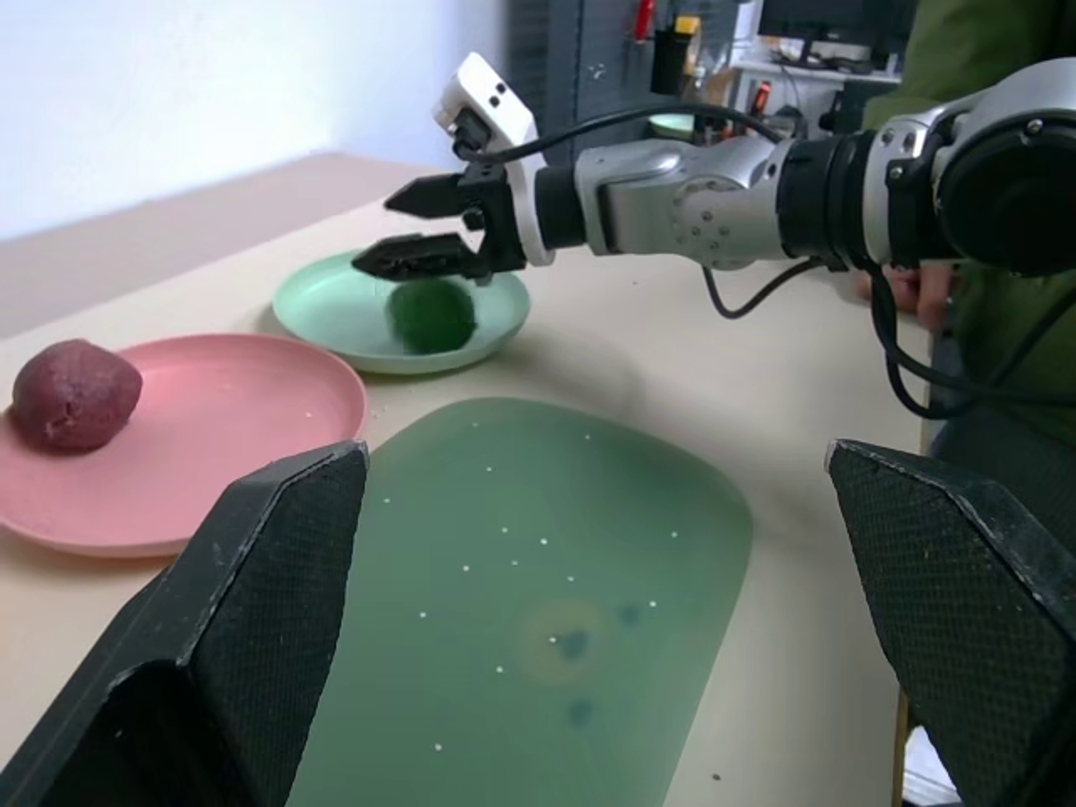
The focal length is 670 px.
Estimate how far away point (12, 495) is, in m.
0.315
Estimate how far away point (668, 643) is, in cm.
28.2
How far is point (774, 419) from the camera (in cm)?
42.6
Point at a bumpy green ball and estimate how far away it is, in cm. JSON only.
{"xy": [431, 313], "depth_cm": 49.1}
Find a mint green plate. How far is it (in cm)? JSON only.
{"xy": [328, 320], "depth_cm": 49.0}
